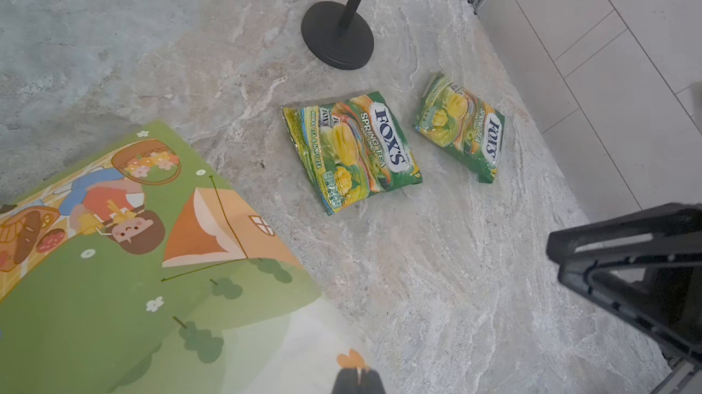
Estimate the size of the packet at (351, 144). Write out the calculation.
Actual span ≈ 11.8 cm
Opposite edges: (336, 102), (370, 195)
Apparent span = √((370 - 336)² + (195 - 102)²) = 99 px
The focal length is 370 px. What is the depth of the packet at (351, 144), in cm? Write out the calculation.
Distance = focal length × actual span / apparent span = 370 × 11.8 / 99 = 44.1 cm
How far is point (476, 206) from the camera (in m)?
0.520
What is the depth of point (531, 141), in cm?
62.7
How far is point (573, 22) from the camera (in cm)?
65.2
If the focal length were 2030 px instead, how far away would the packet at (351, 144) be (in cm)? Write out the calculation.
Distance = focal length × actual span / apparent span = 2030 × 11.8 / 99 = 242.0 cm
